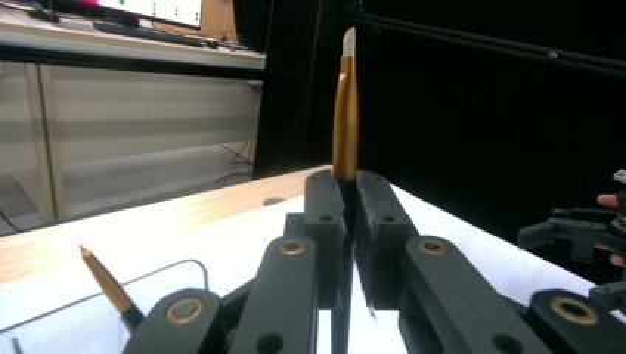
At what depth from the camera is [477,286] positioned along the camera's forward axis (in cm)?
6.0

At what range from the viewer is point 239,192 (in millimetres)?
524

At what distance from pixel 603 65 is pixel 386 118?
74.0cm

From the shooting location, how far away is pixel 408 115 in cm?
138.5

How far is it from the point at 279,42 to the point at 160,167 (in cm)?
97.4

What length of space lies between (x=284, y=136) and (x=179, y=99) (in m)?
0.522

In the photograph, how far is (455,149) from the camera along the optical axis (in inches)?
50.05

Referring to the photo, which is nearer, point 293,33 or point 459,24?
point 459,24

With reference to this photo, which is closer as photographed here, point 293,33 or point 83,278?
point 83,278

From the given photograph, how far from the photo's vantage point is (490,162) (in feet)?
3.910

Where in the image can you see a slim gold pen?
(343,111)

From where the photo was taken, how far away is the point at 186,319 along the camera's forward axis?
0.180 feet

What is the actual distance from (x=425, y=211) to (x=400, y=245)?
1.737ft

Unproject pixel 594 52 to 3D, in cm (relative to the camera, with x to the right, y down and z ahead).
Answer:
(85.7, -37.8, 96.6)

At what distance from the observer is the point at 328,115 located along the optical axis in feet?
5.240

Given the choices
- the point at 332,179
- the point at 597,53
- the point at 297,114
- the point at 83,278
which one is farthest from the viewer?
the point at 297,114

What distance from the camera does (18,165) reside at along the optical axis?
43.74 inches

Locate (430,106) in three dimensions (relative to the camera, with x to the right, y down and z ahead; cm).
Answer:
(48.8, -28.8, 131.8)
